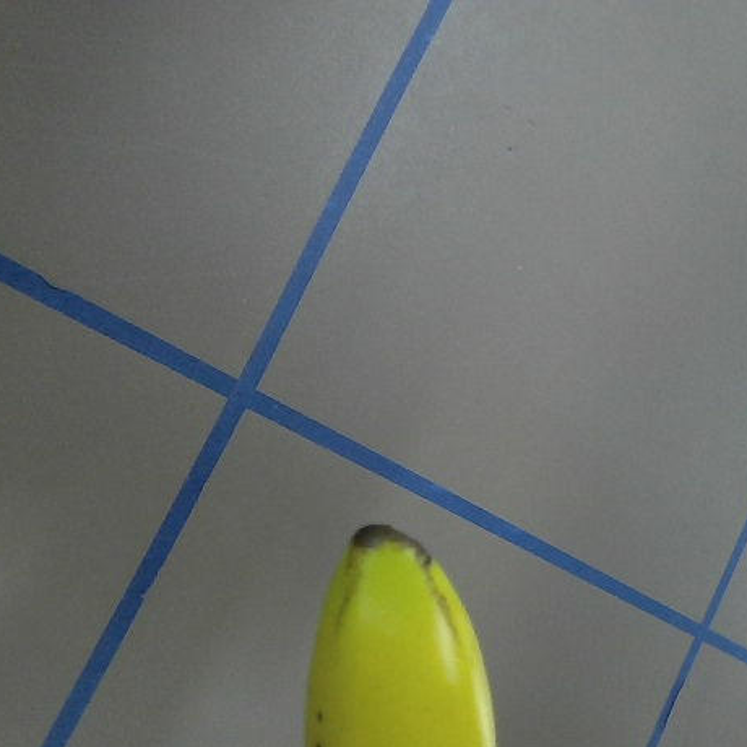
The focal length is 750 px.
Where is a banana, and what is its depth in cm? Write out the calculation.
Pixel: (398, 697)
Edges: (314, 652), (479, 652)
Span in the image = 479 - 314 = 165 px
True span ≈ 3.8 cm
Distance from the camera = focal length * true span / span in the image = 750 * 3.8 / 165 = 17.3 cm
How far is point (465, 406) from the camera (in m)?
0.424
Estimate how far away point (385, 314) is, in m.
0.393
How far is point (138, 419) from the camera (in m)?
0.342
